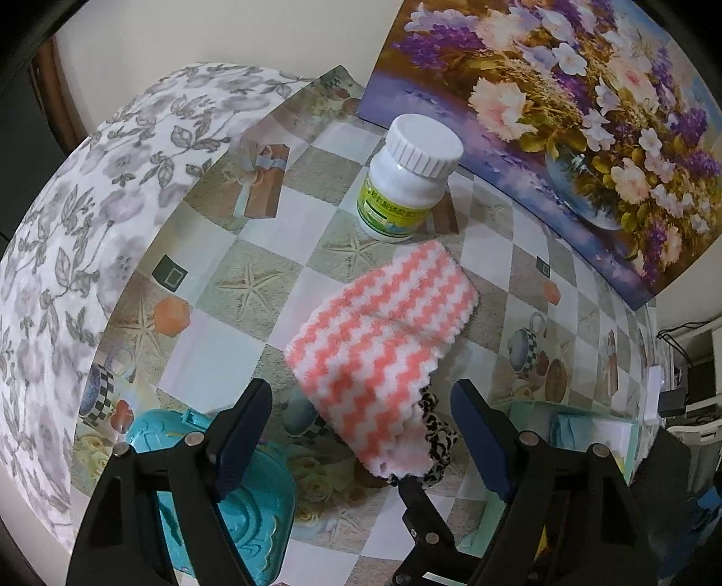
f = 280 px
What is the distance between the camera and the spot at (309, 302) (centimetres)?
Roughly 20.4 cm from the viewpoint.

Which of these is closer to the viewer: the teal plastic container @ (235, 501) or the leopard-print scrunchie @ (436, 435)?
The teal plastic container is the nearer one.

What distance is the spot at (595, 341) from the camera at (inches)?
I'd say 10.6 in.

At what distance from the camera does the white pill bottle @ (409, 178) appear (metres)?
0.163 m, roughly.

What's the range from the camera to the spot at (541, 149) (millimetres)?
It's about 237 mm away.

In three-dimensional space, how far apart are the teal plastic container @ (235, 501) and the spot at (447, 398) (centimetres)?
roughly 17.2 cm

